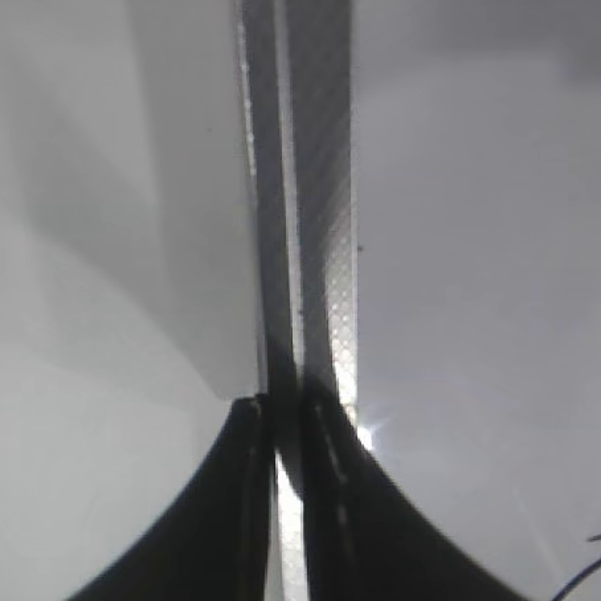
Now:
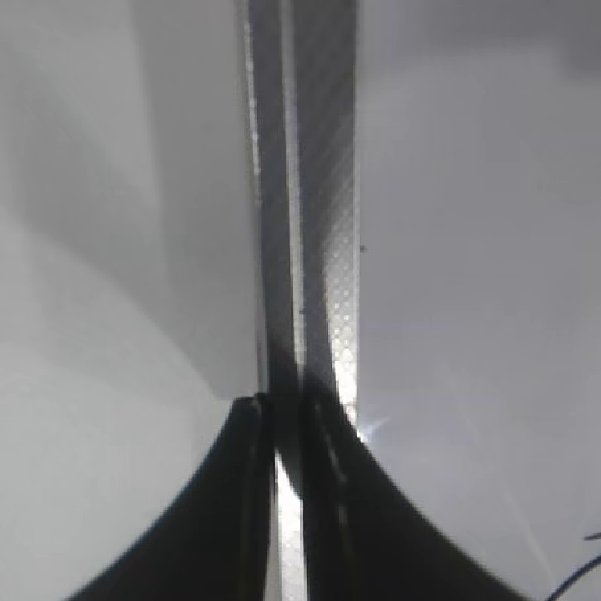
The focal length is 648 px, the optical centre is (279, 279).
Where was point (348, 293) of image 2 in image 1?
[347, 293]
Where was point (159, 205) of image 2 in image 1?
[166, 211]
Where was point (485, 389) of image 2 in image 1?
[490, 392]
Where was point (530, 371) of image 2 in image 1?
[535, 373]
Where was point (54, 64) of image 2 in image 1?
[63, 73]
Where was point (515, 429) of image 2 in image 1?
[521, 431]
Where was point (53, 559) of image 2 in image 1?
[64, 561]
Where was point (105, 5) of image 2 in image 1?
[112, 16]
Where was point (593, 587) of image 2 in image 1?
out of view
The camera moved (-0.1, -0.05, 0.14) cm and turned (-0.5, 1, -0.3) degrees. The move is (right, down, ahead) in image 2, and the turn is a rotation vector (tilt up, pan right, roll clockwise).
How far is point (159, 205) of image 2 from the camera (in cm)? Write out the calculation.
Match in image 1: (166, 211)
Lens distortion: small
Without the rotation = (166, 211) rotated by (0.5, -1, 0.3) degrees = (155, 204)
Parallax in x = 155 - 159 = -4 px, too small to triangulate
Depth by eye ≈ 11.0 cm
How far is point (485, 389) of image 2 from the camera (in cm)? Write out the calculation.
Match in image 1: (490, 392)
Lens distortion: small
Without the rotation = (490, 392) rotated by (0.5, -1, 0.3) degrees = (477, 387)
Parallax in x = 477 - 485 = -8 px, too small to triangulate
Depth by eye ≈ 12.2 cm
